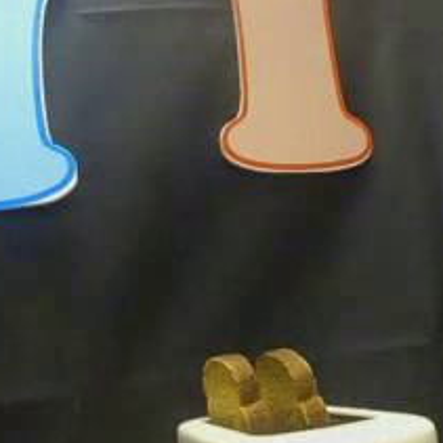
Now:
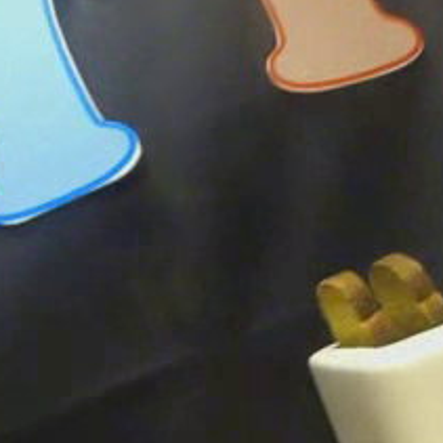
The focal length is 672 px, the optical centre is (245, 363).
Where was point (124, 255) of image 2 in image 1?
[24, 278]
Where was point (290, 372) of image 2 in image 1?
[151, 434]
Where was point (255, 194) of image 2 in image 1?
[166, 252]
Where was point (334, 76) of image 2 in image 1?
[279, 161]
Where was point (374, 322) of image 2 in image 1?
[254, 409]
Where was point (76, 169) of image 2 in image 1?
[8, 181]
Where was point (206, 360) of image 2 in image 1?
[70, 399]
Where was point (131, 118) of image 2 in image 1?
[76, 146]
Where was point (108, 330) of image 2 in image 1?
out of view
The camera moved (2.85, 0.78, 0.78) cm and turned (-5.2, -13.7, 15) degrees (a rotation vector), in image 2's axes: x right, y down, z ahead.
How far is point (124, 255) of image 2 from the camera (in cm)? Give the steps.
In image 1: (24, 278)
Lens distortion: too large to triangulate
Depth ~ 60.7 cm
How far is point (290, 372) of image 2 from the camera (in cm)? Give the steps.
In image 1: (151, 434)
Lens distortion: too large to triangulate
Depth ~ 62.1 cm
